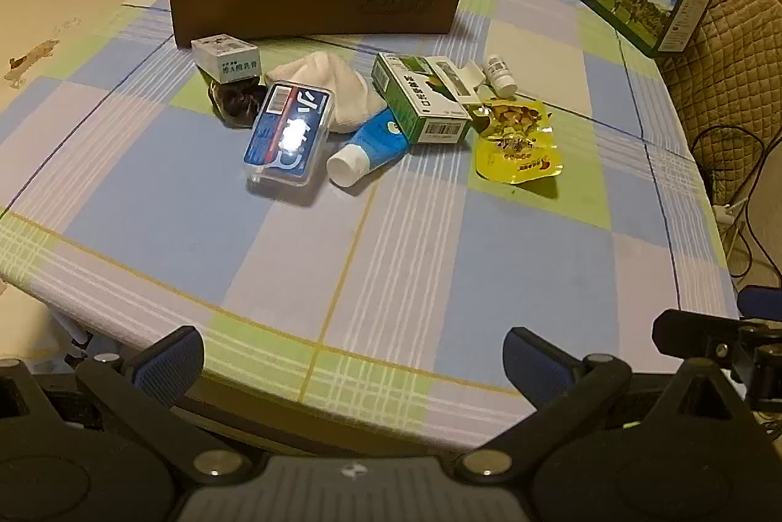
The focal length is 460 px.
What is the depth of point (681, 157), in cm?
48.5
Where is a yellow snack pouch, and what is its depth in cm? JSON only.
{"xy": [516, 142], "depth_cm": 41.0}
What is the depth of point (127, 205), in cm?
33.9
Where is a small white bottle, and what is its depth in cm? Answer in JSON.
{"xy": [501, 74], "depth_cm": 48.0}
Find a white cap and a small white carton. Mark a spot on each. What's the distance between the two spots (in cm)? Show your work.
White cap: at (346, 166), depth ≈ 36.1 cm
Small white carton: at (225, 59), depth ≈ 36.2 cm
Difference in the image plane ≈ 13.9 cm
Depth difference = 36.2 − 36.1 = 0.1 cm
Total distance = √(difference in the image plane² + depth difference²) = √(13.9² + 0.1²) = 13.9 cm
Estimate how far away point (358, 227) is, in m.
0.354
